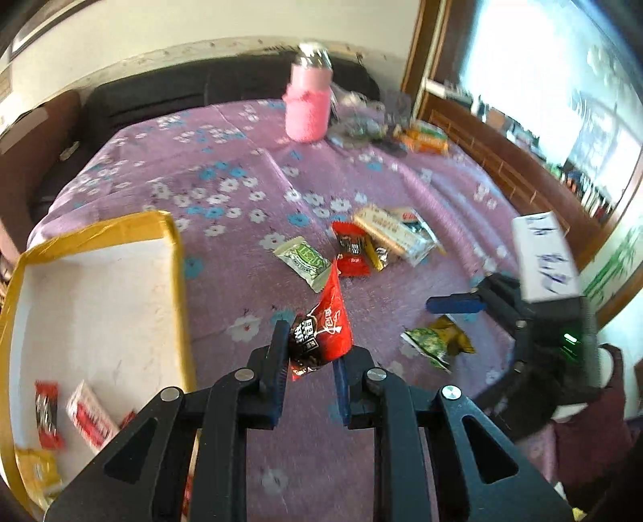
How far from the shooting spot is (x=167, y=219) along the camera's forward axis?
0.637 feet

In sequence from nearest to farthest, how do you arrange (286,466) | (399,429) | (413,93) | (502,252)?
(399,429) → (286,466) → (502,252) → (413,93)

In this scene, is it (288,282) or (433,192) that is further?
(433,192)

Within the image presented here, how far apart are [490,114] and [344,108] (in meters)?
0.99

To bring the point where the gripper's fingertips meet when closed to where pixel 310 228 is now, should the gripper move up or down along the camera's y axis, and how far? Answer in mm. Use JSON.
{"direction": "up", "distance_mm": 72}

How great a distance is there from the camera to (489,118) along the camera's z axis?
34.25 inches

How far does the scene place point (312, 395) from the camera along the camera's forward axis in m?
0.16

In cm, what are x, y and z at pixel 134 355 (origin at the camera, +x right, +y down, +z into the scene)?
(-13.7, 7.2, 14.9)

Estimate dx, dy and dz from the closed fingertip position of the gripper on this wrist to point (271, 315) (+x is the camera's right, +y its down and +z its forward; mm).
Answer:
(-31, 7, 65)

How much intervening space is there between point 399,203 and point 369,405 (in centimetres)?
29.9

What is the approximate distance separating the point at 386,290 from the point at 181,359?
18.2 cm

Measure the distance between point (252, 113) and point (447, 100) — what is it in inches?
43.38

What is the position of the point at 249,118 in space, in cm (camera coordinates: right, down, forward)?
(-12.9, -31.5, 46.1)

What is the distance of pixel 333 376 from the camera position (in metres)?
0.17

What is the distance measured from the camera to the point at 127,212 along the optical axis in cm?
23.4

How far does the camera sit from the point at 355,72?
1.16 m

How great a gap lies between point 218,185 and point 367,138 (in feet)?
1.03

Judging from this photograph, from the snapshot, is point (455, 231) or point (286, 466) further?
point (455, 231)

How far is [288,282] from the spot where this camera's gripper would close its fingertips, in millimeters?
91

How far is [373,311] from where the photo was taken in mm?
209

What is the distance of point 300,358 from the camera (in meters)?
0.10

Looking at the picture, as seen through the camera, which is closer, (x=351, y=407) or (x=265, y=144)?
(x=351, y=407)

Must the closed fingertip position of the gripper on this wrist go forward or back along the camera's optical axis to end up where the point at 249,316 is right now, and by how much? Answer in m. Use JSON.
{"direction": "forward", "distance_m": 0.061}

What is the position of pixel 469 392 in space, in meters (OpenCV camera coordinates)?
(0.142, 0.114, 0.163)

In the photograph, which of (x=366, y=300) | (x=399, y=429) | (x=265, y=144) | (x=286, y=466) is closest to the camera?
(x=399, y=429)

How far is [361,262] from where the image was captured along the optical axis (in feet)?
0.76

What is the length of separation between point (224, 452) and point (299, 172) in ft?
1.09
